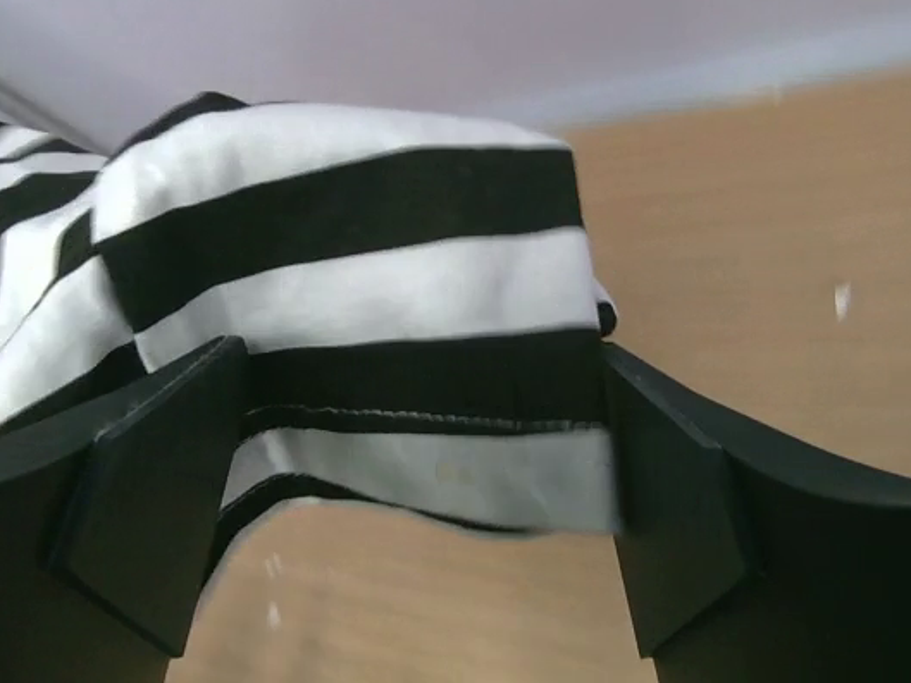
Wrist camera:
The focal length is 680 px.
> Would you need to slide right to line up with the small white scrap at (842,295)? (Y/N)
Y.
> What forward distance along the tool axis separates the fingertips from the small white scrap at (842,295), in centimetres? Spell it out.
Nineteen centimetres.
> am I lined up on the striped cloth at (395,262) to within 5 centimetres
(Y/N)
Y.
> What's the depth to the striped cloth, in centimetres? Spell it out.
Thirteen centimetres.
